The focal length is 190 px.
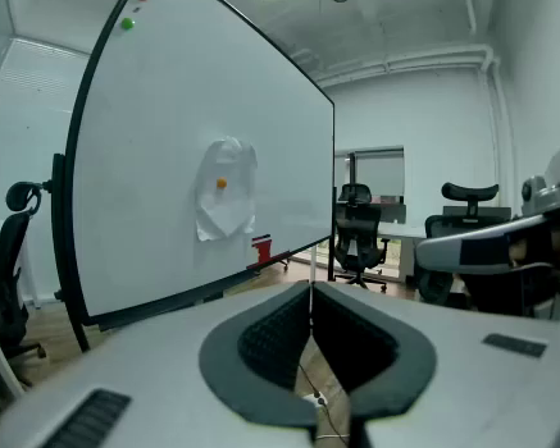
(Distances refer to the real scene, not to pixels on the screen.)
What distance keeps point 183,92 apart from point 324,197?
0.880 m

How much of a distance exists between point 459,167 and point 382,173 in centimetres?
104.1

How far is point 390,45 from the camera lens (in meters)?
1.685

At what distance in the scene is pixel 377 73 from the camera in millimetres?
1953

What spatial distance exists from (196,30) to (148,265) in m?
0.617

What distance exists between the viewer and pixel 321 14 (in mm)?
1508

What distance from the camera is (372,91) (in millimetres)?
2256

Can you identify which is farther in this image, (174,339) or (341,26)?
(341,26)

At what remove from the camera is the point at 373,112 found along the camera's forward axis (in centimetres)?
230.6

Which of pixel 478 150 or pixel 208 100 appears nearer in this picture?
pixel 208 100

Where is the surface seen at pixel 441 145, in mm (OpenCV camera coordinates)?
(2050, -939, 1808)

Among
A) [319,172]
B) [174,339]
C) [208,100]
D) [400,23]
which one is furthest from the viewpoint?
[400,23]

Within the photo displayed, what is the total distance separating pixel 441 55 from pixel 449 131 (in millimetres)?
1064

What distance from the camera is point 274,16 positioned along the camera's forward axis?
160.5 centimetres

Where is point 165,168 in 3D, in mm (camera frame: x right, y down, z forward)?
(-267, -119, 411)

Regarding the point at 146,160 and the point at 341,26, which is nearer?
the point at 146,160

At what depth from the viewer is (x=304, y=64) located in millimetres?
2396

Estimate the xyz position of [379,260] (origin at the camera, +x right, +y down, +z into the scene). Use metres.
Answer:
(1.039, 0.419, 1.897)

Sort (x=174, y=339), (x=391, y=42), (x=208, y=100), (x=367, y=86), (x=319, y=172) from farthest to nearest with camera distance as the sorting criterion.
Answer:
(x=367, y=86)
(x=391, y=42)
(x=319, y=172)
(x=208, y=100)
(x=174, y=339)

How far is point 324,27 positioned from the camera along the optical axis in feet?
5.597

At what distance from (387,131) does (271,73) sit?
2.350m

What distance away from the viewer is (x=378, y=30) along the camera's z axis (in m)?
1.535

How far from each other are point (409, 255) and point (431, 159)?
128.7 cm
